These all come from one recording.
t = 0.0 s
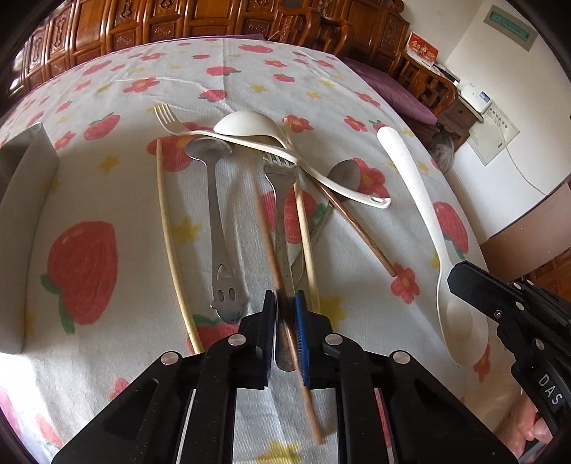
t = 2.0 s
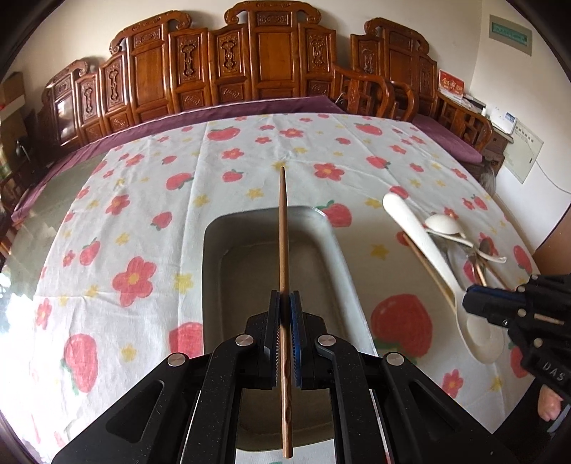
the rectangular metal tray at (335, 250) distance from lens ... 7.8in
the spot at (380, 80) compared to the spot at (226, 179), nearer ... the spot at (226, 179)
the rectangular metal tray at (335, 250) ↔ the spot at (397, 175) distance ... 10.9in
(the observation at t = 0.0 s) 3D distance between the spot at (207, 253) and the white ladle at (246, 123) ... 4.4in
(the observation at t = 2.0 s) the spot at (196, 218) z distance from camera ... 11.2in
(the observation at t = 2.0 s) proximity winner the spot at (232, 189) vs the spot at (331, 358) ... the spot at (331, 358)
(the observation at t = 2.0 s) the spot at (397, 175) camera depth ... 14.6in
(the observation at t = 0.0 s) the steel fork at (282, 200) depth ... 6.2in
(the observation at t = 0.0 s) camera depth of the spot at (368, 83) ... 24.7in
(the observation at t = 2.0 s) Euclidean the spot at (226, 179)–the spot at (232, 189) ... 1.2in
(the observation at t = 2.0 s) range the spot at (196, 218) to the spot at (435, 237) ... 13.7in
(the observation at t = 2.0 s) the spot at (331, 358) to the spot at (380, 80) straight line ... 35.2in
